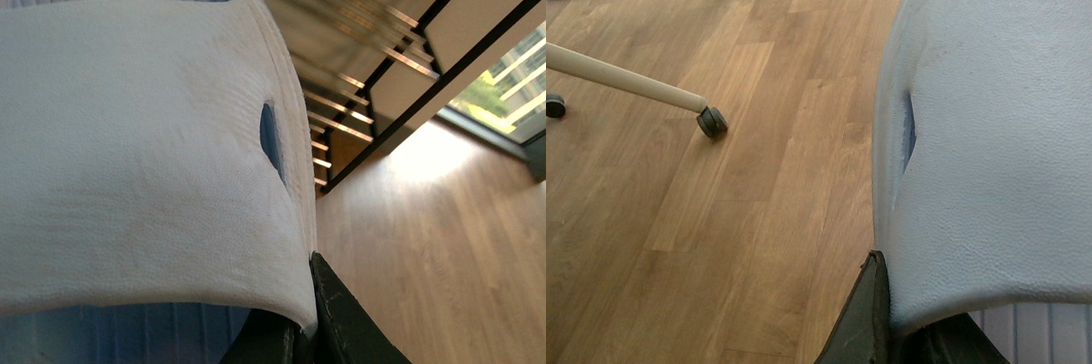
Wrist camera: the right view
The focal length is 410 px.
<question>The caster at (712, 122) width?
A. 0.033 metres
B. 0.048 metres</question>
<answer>B. 0.048 metres</answer>
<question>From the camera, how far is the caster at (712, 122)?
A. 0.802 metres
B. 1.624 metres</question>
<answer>A. 0.802 metres</answer>
